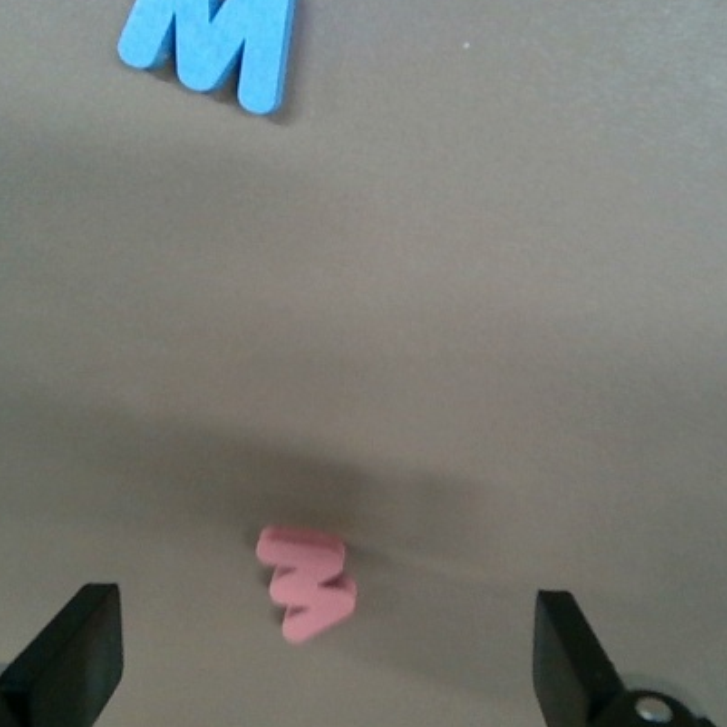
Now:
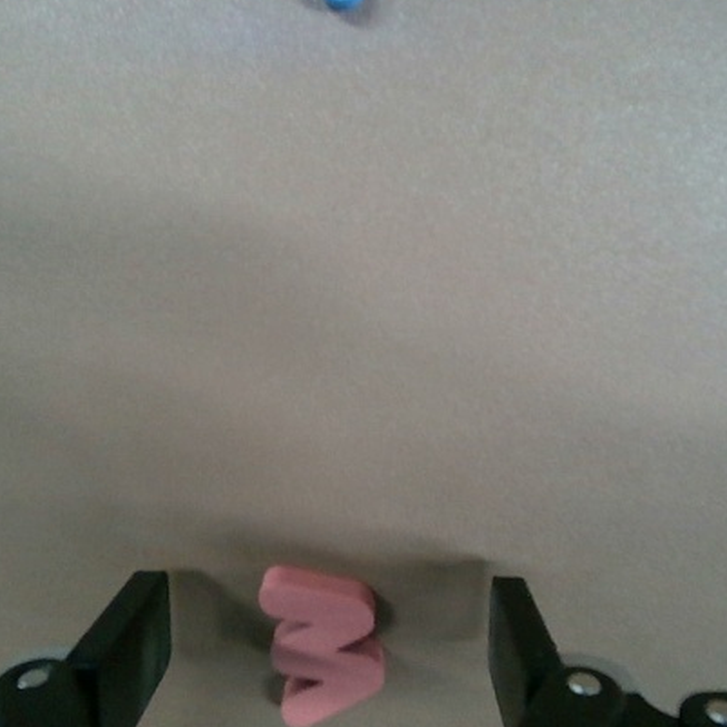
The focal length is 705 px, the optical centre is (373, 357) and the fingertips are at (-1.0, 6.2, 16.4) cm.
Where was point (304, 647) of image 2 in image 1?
[293, 585]
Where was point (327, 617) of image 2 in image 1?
[307, 563]
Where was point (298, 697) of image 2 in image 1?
[289, 620]
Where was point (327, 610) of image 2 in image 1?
[307, 558]
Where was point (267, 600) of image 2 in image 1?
[261, 553]
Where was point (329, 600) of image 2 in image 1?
[307, 551]
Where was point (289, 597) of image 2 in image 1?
[278, 551]
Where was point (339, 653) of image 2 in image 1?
[323, 588]
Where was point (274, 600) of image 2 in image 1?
[266, 553]
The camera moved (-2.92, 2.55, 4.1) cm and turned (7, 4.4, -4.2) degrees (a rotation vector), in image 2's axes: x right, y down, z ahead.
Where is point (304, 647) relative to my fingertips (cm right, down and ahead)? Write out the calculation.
In image 1: (293, 585)
Lens distortion: small
Without the rotation = (293, 585) rotated by (-7, -4.4, 4.2) degrees = (211, 679)
Shift in x = 211 − 304 = -93 px
Pixels from centre = 211 − 373 = -162 px
Depth = (focal length × move right − pixels from centre × move ahead) / shift = (705 × (-2.92) − (-162) × 4.1) / (-93) = (-2058.6 − (-664.2)) / (-93) = -1394.4 / (-93) = 15.0 cm
Right of the camera = (x − centre x) × depth / focal length = (304 − 373) × 15.0 / 705 = -1.5 cm
Down from the camera = (y − centre y) × depth / focal length = (647 − 357) × 15.0 / 705 = 6.2 cm
Offset = (right, down, depth) − fingertips = (-1.5, 6.2, 15.0) − (-1.0, 6.2, 16.4) = (-0.5, 0.0, -1.4) cm
Between the fingers? yes
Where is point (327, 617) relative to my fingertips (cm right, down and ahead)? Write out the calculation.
In image 1: (307, 563)
Lens distortion: small
Without the rotation = (307, 563) rotated by (-7, -4.4, 4.2) degrees = (229, 656)
Shift in x = 229 − 327 = -98 px
Pixels from centre = 229 − 373 = -144 px
Depth = (focal length × move right − pixels from centre × move ahead) / shift = (705 × (-2.92) − (-144) × 4.1) / (-98) = (-2058.6 − (-590.4)) / (-98) = -1468.2 / (-98) = 15.0 cm
Right of the camera = (x − centre x) × depth / focal length = (327 − 373) × 15.0 / 705 = -1.0 cm
Down from the camera = (y − centre y) × depth / focal length = (617 − 357) × 15.0 / 705 = 5.5 cm
Offset = (right, down, depth) − fingertips = (-1.0, 5.5, 15.0) − (-1.0, 6.2, 16.4) = (0.0, -0.7, -1.4) cm
Between the fingers? yes
